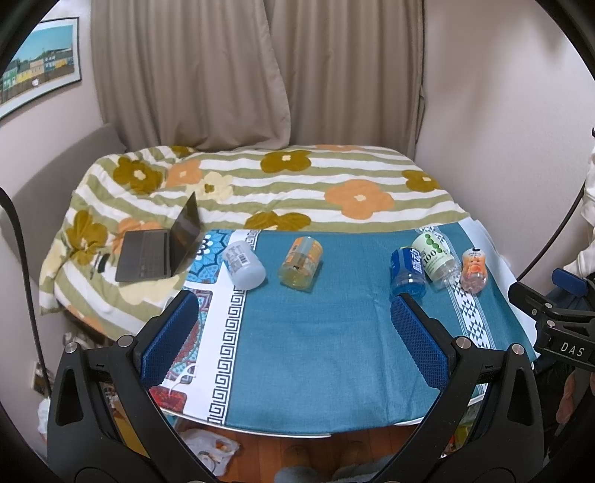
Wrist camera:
With axes x right, y down, z forward, give the vector in meters that goes from the camera to the laptop.
Answer: [-0.524, 0.094, 0.720]
What is the position of the small white bottle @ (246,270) in meters, measured from the camera along the axes x right, y down, z forward?
Answer: [-0.080, 0.072, 0.377]
